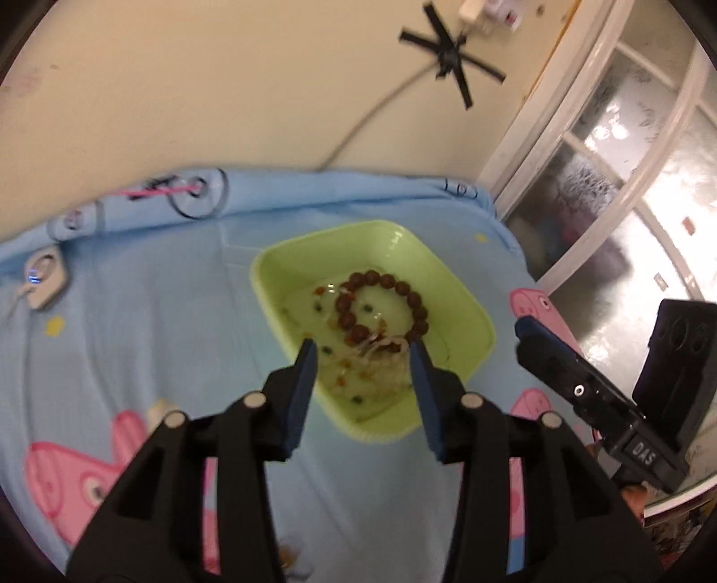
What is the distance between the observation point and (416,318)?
269 millimetres

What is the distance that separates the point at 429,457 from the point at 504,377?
13.6 cm

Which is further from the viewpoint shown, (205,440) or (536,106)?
(536,106)

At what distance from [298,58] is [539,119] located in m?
0.464

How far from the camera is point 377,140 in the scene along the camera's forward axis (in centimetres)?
35.1

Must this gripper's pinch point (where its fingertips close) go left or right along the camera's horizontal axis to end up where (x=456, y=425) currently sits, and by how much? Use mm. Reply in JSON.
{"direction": "right", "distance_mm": 28}

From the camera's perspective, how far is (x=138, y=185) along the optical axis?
20.8 centimetres

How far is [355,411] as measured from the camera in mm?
199

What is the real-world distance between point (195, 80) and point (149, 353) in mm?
251

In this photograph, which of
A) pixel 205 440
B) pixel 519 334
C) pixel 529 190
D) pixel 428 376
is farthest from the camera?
pixel 529 190

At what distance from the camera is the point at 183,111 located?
0.630 ft

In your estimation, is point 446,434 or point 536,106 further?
point 536,106

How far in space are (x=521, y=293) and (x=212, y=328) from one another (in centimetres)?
40.9

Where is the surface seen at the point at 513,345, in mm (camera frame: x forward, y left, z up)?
(306, -192, -78)

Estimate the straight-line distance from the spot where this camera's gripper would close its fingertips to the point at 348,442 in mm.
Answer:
105

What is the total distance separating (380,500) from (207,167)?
1.202 feet

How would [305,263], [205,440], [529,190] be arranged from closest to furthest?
1. [205,440]
2. [305,263]
3. [529,190]

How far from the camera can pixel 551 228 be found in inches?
18.97

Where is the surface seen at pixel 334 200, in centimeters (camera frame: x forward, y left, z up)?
(34.6, 3.6, 10.9)

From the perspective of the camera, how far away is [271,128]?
0.266 metres

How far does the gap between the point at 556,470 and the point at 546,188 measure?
23.74 inches

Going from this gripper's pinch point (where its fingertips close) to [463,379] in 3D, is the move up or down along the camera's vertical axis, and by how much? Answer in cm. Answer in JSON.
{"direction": "down", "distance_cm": 3.9}

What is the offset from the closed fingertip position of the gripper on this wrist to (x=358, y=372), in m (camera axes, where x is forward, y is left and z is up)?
(0.089, 0.003, -0.038)

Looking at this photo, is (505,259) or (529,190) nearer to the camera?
(505,259)

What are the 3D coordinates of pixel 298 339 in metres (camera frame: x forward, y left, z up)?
(0.224, 0.053, -0.046)

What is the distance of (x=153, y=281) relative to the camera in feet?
0.675

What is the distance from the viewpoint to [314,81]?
0.786ft
